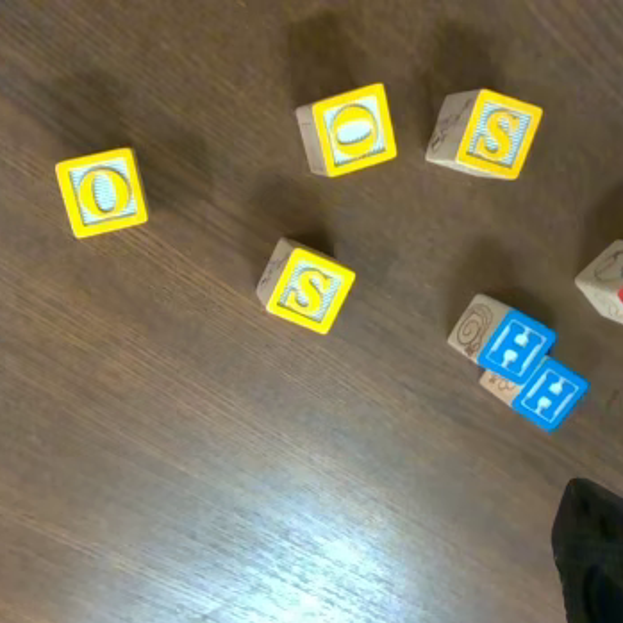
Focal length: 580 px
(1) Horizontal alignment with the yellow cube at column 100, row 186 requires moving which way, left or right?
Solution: Left
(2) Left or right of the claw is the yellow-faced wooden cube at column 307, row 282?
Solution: Right
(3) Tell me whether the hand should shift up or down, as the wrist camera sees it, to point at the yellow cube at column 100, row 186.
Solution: Up
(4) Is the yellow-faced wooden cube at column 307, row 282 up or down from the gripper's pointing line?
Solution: Down
